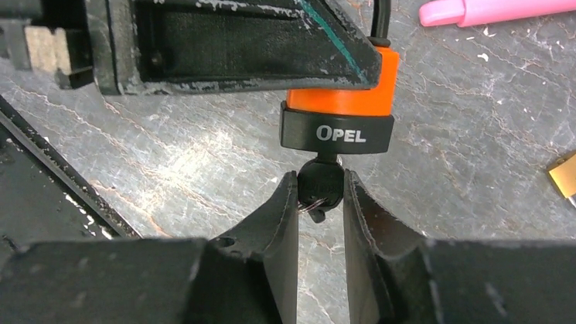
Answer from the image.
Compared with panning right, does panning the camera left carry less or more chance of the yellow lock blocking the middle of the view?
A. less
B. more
A
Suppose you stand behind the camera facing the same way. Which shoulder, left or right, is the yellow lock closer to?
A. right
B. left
A
